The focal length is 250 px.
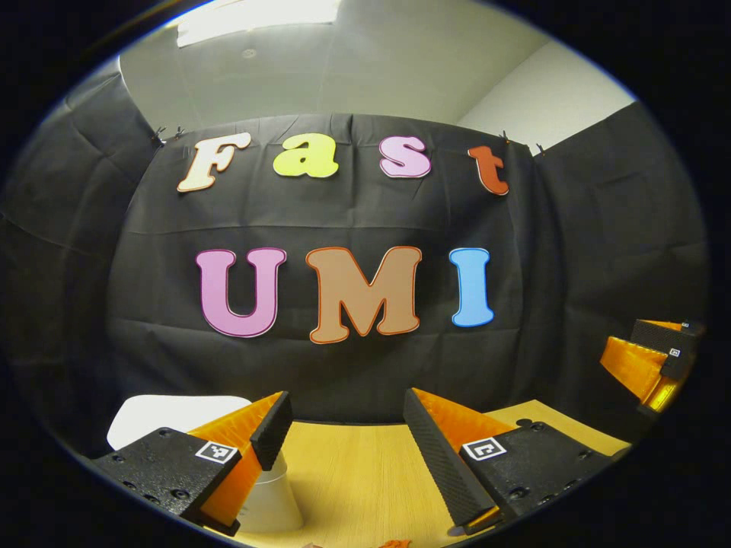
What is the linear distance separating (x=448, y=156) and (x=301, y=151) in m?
0.53

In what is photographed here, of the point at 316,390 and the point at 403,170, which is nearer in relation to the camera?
the point at 316,390

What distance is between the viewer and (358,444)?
485mm

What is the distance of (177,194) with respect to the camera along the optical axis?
647 mm

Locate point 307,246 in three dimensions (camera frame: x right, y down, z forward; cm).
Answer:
(-16.4, -8.7, 66.3)

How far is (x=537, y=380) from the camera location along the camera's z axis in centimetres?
65.2

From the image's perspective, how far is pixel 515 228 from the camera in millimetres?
700

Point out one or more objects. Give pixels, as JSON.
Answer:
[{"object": "white desktop bin", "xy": [172, 413]}]

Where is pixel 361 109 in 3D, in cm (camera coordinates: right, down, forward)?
(0.0, -171.8, 172.9)

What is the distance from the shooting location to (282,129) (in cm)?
74.5

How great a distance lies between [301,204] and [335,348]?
1.624 ft

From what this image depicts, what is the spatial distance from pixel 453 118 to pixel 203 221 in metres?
2.22

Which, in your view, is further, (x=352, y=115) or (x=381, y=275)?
(x=352, y=115)

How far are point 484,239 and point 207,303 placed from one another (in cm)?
89.7

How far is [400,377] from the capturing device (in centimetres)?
65.7

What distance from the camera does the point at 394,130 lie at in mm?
760

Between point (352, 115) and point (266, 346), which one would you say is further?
point (352, 115)

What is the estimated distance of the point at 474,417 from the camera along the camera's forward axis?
9.1 cm
